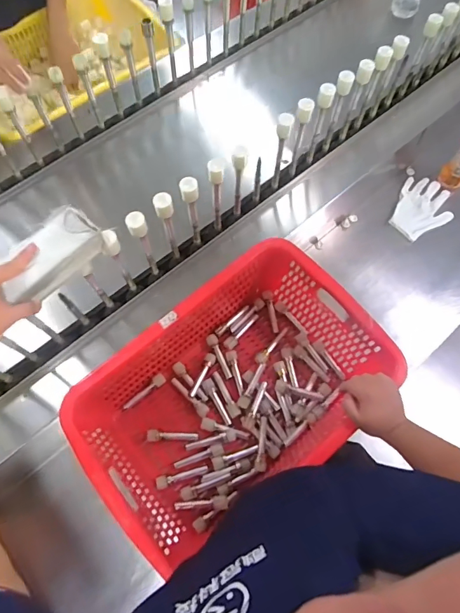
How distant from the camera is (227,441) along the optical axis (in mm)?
827

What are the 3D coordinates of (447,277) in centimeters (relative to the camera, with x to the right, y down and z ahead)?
(50.6, -6.9, 100.3)

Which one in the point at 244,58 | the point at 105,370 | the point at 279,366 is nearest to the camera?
the point at 105,370

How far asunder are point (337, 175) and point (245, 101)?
314 millimetres

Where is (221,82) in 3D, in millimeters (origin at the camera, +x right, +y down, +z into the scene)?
(-21, -542, 1001)

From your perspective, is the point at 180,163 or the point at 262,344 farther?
the point at 180,163

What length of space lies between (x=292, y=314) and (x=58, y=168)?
58.2cm

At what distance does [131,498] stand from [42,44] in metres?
1.076

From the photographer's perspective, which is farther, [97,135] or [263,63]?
[263,63]

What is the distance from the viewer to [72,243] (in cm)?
56.6

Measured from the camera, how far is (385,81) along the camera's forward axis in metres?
0.816

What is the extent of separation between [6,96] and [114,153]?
0.286 meters

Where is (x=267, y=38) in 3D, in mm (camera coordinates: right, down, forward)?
(88, -635, 974)

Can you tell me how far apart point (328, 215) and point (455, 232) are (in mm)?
279

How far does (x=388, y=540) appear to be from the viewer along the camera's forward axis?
308 mm

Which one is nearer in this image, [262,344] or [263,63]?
[262,344]

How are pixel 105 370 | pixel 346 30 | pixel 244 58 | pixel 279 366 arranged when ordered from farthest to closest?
1. pixel 346 30
2. pixel 244 58
3. pixel 279 366
4. pixel 105 370

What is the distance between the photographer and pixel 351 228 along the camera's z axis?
1006 mm

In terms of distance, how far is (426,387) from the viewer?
5.526 feet

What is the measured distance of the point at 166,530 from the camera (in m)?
0.719

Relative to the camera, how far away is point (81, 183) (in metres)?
0.952

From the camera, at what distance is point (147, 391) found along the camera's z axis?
87.5 cm

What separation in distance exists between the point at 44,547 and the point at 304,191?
87.6 centimetres
